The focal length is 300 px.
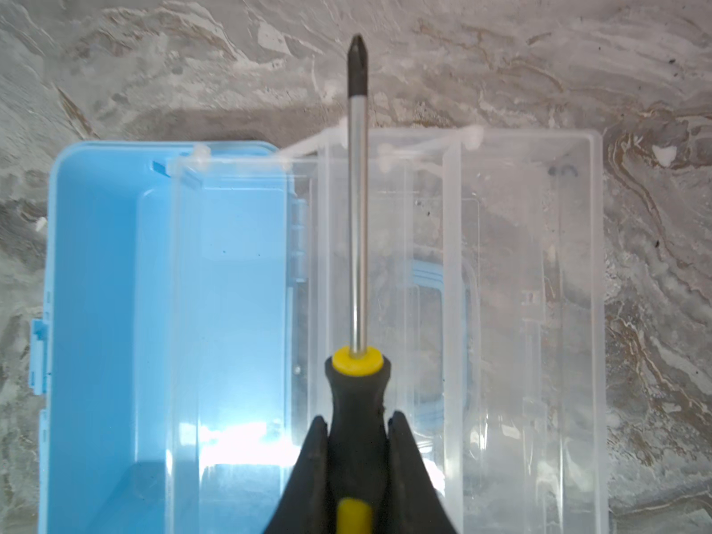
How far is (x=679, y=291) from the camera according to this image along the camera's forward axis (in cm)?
26.5

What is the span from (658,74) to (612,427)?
0.292 metres

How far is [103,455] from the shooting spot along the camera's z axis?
0.221m

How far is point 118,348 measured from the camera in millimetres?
235

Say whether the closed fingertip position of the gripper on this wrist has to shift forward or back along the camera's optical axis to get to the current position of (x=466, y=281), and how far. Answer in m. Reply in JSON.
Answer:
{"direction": "forward", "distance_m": 0.166}

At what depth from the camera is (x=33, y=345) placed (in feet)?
0.705

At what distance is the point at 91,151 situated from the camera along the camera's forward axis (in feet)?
0.610

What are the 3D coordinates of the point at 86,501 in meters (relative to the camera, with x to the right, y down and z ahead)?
(-0.190, 0.155, 0.207)

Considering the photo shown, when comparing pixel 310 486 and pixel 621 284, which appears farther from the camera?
pixel 621 284

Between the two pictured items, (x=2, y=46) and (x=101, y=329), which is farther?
(x=2, y=46)

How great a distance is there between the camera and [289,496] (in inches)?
2.54

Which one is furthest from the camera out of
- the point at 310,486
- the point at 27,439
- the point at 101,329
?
the point at 27,439

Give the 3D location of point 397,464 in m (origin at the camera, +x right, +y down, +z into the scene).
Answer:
(0.010, 0.045, 0.073)

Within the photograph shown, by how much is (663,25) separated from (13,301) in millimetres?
618

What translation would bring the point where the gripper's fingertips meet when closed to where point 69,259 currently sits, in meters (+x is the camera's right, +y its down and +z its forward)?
(-0.188, -0.054, 0.098)

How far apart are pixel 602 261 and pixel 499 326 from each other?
0.105 metres

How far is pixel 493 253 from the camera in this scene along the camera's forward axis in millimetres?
262

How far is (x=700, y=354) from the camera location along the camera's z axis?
0.264 metres

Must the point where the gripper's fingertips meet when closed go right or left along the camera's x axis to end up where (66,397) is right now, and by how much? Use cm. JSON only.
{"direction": "left", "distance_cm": 18.6}

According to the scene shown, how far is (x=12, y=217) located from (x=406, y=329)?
0.359m

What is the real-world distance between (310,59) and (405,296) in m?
0.213

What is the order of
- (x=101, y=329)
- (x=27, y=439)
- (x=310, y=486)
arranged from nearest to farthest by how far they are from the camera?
(x=310, y=486) < (x=101, y=329) < (x=27, y=439)

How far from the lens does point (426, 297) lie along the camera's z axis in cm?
26.0

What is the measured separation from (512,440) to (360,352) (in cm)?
24.7

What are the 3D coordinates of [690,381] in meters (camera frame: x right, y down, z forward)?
(0.286, 0.092, 0.264)

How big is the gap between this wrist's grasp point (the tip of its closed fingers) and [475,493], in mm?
235

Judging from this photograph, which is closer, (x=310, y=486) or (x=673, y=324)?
(x=310, y=486)
